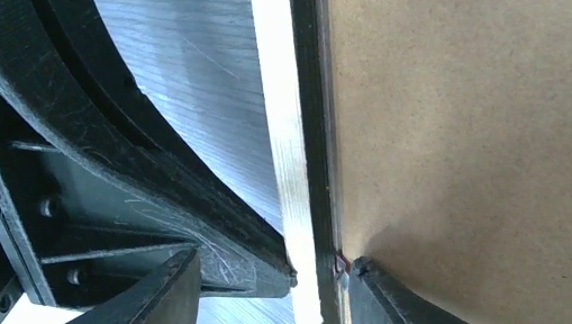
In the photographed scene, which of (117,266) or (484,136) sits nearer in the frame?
(484,136)

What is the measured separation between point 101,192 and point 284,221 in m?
0.056

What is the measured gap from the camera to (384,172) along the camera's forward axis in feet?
0.408

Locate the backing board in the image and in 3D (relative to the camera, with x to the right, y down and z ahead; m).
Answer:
(544,100), at (0.046, -0.011, 0.088)

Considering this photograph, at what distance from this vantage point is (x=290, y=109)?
5.16 inches

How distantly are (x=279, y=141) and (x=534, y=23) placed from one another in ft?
0.237

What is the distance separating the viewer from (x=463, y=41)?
95 mm

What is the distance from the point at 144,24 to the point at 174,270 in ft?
0.451

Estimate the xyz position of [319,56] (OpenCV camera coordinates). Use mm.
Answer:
(9, -26, 126)

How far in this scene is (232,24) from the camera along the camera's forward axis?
0.170m

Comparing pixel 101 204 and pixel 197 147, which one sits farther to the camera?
pixel 197 147

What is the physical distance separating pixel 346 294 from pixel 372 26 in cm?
8.9

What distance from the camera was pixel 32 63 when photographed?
0.119 m

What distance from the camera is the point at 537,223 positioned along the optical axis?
9.8 cm

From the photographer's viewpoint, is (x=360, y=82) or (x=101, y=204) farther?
(x=101, y=204)

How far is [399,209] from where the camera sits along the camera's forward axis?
12.5 centimetres

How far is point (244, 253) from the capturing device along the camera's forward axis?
151 mm

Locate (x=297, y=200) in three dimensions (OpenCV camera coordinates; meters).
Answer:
(0.003, 0.012, 0.144)
